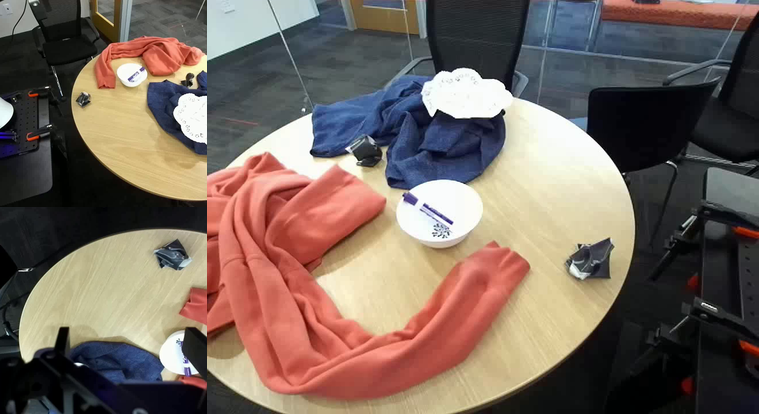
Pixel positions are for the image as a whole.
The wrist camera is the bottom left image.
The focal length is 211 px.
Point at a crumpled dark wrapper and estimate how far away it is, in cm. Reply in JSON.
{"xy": [173, 255], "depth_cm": 49.2}
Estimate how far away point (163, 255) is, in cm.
50.1
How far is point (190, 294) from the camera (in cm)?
55.6
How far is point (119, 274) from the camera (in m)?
0.574
